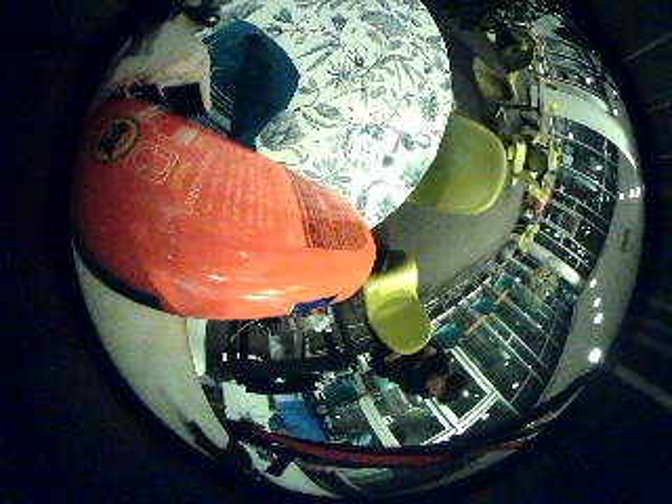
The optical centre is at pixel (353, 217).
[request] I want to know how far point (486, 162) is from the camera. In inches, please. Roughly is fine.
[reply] About 21 inches.
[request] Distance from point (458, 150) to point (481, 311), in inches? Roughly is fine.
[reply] About 125 inches.
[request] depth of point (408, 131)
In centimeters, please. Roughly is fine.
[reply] About 36 centimeters.
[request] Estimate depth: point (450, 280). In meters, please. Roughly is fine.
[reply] About 2.56 meters.
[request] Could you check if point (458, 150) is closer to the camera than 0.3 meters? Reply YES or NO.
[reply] NO.
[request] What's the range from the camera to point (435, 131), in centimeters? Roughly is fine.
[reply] About 39 centimeters.
